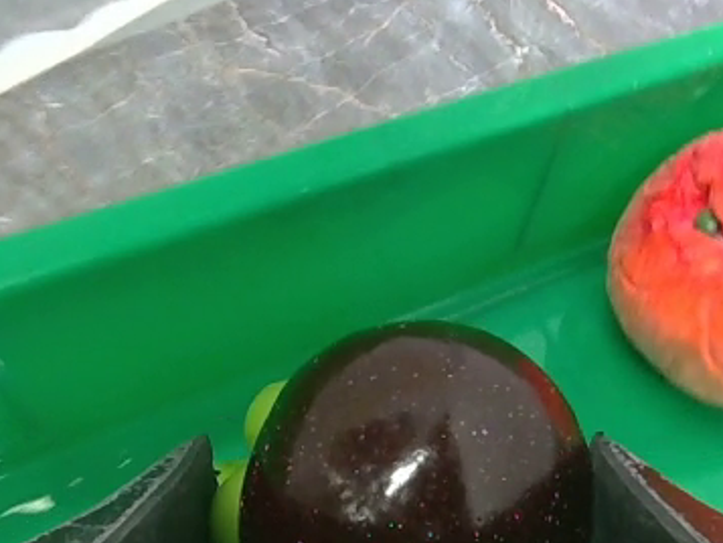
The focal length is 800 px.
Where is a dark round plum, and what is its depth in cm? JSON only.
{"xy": [418, 507], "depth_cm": 12.0}
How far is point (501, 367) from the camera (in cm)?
13.7
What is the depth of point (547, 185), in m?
0.186
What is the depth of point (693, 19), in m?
0.284
